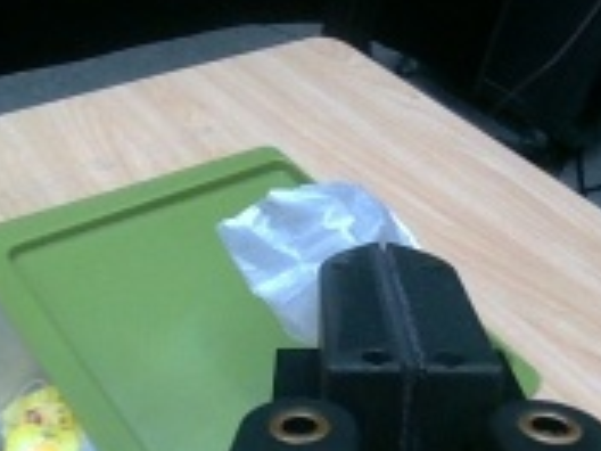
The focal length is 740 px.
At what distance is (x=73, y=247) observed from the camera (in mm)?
233

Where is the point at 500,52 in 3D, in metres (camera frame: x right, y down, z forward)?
(0.411, -0.353, 1.553)

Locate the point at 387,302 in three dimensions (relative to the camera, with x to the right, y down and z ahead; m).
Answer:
(0.011, 0.010, 0.097)

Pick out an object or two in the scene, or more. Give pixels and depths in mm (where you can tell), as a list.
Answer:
- packet (309, 254)
- lid (110, 312): 216 mm

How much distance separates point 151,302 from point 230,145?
1.022ft

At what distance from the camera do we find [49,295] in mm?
216

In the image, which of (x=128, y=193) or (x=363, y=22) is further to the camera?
(x=363, y=22)

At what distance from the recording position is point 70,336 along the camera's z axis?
0.675ft

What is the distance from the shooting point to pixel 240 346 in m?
0.21

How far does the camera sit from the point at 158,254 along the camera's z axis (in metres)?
0.24

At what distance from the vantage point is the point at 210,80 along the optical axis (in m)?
0.59

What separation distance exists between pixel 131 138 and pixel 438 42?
125.8 cm

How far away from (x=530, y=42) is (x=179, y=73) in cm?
111.4

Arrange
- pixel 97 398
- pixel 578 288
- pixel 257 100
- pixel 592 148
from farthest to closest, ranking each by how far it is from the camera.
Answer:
pixel 592 148
pixel 257 100
pixel 578 288
pixel 97 398

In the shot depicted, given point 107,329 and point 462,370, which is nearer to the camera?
point 462,370

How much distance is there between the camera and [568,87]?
5.254 feet

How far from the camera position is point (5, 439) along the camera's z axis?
0.850ft

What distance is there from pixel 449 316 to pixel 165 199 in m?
0.18
